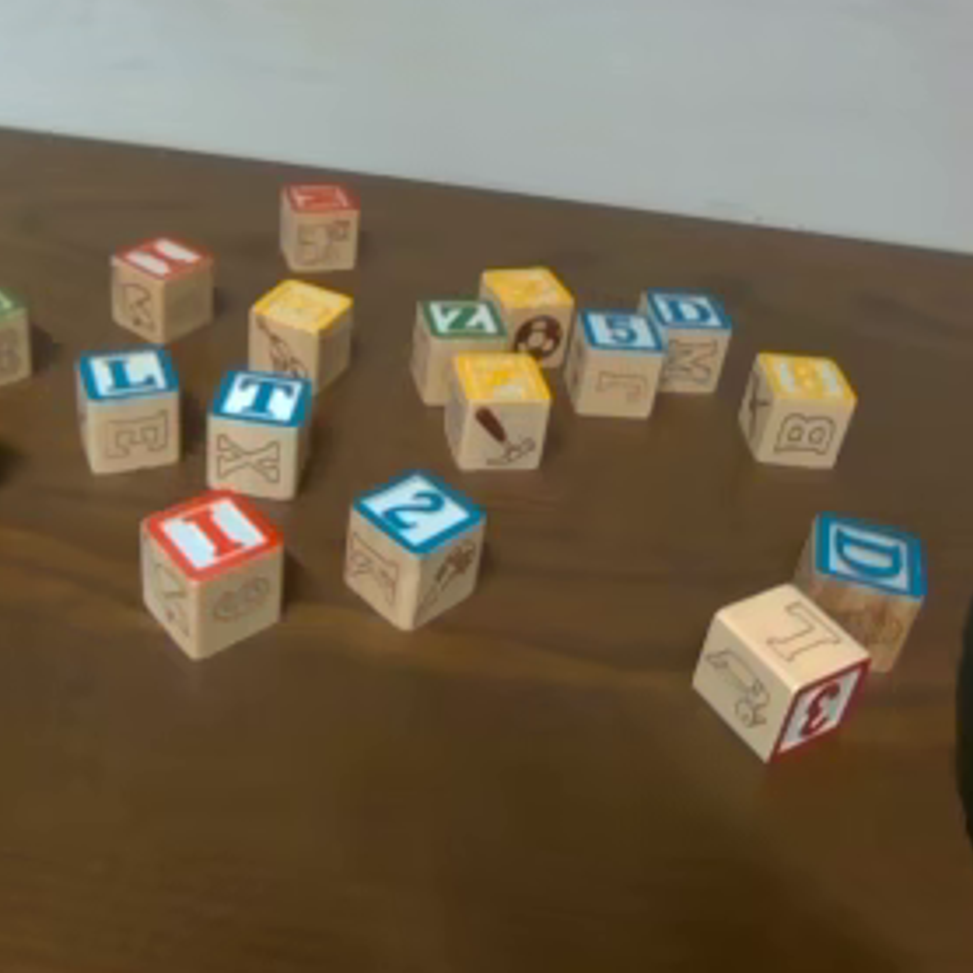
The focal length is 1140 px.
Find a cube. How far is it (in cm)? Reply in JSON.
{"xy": [782, 670], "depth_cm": 29.3}
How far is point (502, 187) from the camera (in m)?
0.62
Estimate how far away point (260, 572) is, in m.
0.32
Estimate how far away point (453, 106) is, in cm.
60.3
